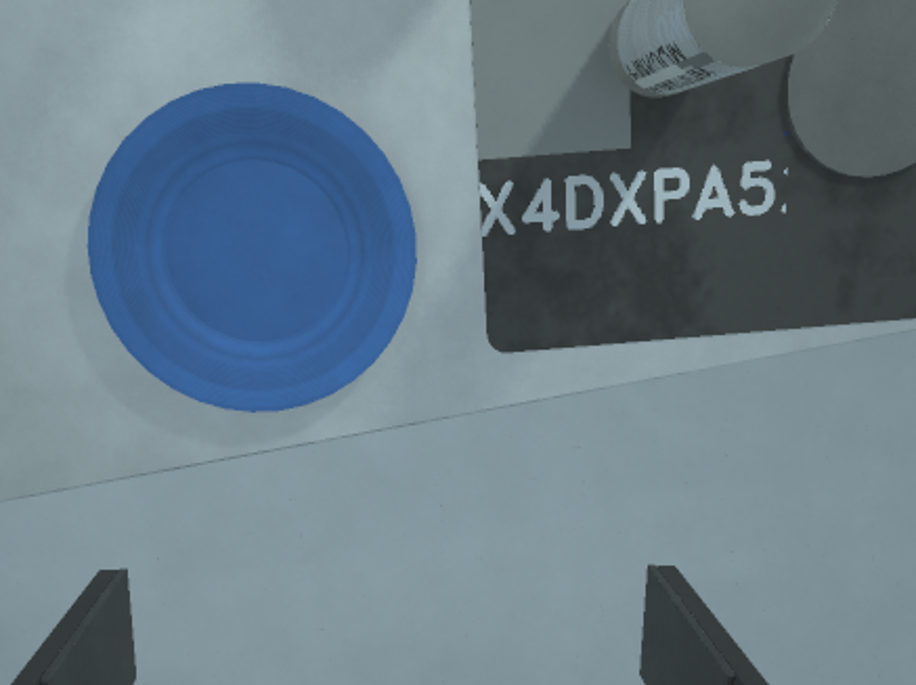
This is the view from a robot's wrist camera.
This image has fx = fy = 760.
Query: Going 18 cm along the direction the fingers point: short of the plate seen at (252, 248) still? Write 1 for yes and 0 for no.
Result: 1
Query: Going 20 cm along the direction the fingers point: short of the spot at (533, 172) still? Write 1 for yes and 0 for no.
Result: 1
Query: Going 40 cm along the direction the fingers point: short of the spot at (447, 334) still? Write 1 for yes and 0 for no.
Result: 0
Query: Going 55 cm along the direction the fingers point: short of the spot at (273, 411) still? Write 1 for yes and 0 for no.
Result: 0
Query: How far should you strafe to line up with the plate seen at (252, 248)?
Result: Left: 7.7 cm.
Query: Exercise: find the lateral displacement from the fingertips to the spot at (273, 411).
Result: Left: 6.9 cm.
